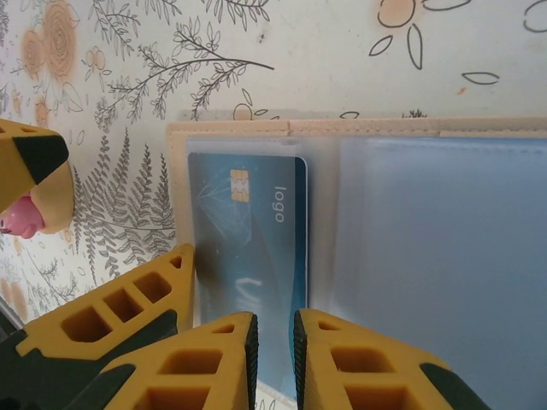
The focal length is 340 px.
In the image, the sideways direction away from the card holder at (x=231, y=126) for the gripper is right.
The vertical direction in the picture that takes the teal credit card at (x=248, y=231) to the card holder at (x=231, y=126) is up.
